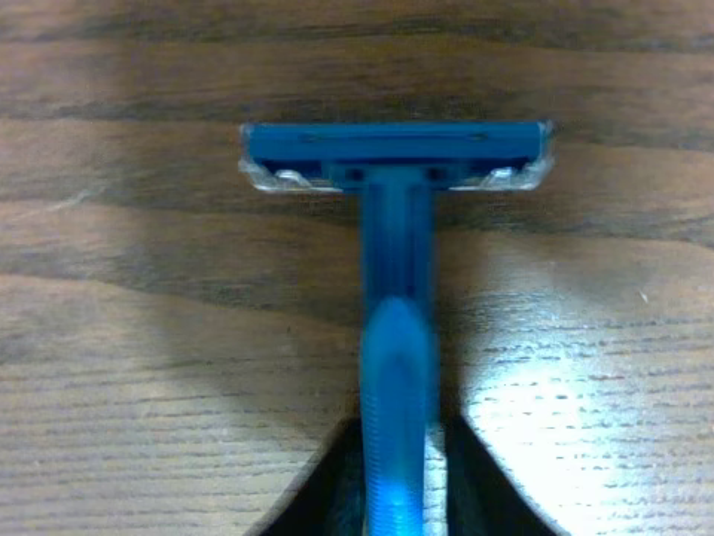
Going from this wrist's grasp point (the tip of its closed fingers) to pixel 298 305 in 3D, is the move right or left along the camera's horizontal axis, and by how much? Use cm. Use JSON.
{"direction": "left", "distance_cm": 1.7}

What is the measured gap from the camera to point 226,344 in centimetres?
9.1

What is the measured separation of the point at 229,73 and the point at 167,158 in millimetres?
17

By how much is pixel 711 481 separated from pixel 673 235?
5.7 cm

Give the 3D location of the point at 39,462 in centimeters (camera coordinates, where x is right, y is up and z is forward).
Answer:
(-6.6, -4.0, 10.5)

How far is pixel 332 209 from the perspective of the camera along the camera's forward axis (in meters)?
0.080

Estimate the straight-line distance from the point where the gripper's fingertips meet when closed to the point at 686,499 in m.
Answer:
0.065

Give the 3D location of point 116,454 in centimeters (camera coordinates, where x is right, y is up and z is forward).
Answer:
(-4.9, -3.8, 10.3)

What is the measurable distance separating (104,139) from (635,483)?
0.389 feet

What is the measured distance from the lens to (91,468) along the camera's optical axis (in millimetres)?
105

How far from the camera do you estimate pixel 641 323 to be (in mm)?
82

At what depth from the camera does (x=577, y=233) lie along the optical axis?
0.078 meters

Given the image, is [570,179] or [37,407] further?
[37,407]

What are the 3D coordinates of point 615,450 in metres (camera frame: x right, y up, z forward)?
(0.052, -0.037, 0.093)

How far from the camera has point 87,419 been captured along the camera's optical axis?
3.94 inches

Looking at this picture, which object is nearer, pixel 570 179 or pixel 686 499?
pixel 570 179

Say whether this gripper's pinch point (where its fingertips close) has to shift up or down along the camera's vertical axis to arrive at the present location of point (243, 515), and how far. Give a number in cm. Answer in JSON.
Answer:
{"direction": "down", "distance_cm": 2.0}

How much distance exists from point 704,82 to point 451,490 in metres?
0.076

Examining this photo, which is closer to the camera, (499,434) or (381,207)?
(381,207)

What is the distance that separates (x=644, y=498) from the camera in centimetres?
9.7

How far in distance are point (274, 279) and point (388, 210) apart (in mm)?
27

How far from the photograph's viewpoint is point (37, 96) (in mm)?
78

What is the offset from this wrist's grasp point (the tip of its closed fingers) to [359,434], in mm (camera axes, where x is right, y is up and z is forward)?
(-7, 5, -12)

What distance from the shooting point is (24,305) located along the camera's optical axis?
0.300ft

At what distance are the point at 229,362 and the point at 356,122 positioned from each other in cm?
5.0
